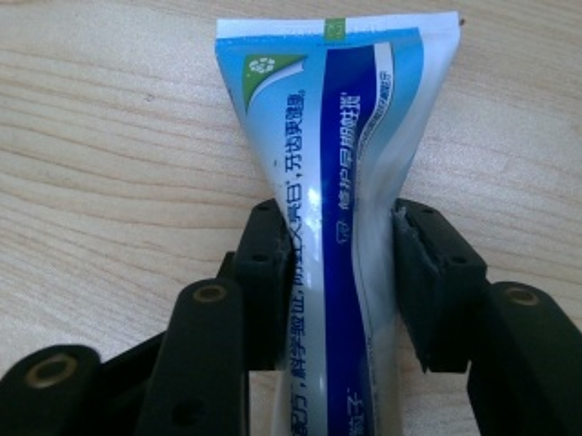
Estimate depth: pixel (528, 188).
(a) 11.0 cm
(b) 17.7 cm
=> a
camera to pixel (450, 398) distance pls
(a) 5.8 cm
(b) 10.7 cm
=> b
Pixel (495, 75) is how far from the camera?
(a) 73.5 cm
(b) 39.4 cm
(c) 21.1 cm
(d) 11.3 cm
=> d
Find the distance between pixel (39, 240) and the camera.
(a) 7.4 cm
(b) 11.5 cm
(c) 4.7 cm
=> b
